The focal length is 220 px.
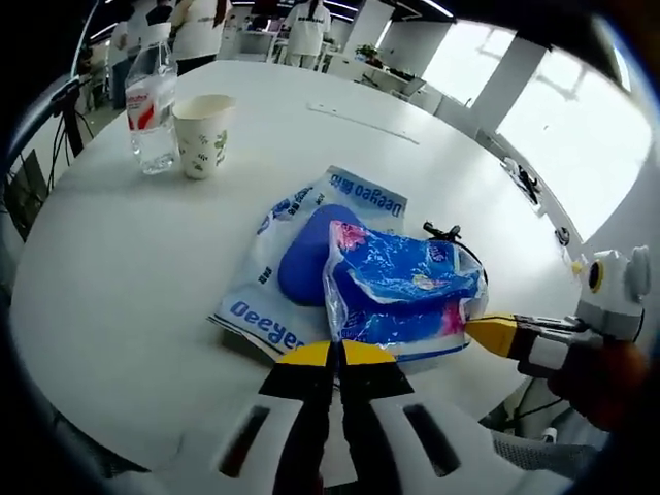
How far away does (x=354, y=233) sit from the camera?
0.163 meters

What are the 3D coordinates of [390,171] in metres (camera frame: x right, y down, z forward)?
(0.088, -0.121, 0.334)

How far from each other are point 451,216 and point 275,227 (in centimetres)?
28.2

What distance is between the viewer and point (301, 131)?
32.3 cm

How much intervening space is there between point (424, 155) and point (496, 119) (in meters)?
2.790

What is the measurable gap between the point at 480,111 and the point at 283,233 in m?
3.384

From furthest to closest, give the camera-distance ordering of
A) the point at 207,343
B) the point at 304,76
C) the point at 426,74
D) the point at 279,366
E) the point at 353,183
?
the point at 426,74
the point at 304,76
the point at 353,183
the point at 207,343
the point at 279,366

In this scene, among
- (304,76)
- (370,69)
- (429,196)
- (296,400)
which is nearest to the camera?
(296,400)

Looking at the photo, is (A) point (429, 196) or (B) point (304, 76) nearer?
(A) point (429, 196)

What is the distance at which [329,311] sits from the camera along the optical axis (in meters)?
0.125

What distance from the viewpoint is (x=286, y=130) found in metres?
0.311

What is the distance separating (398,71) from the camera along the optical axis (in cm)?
255.9

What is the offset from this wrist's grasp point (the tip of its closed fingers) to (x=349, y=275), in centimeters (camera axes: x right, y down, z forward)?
(1.0, -3.2, 0.7)

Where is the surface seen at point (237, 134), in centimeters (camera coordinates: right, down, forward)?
(-14.6, -16.4, 26.7)

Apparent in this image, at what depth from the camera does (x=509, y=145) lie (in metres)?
1.801

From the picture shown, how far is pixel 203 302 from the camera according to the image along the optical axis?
0.137 metres

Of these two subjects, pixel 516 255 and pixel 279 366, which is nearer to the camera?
pixel 279 366

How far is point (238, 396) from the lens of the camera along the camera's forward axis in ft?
0.357

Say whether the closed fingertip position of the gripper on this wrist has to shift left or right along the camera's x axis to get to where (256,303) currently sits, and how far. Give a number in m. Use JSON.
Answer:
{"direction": "left", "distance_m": 0.052}

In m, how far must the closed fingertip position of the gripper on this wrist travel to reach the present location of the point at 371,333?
0.026

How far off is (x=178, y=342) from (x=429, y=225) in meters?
0.287

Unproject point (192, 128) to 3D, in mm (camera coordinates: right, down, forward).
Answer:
(-128, -104, 140)

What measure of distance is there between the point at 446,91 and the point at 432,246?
4.139 meters

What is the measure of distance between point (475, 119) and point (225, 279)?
201.3 cm

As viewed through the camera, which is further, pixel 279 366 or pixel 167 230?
pixel 167 230

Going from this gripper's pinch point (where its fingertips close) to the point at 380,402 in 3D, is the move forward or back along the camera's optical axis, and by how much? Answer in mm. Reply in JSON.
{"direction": "back", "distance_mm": 66}

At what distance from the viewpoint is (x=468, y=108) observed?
229.5 centimetres
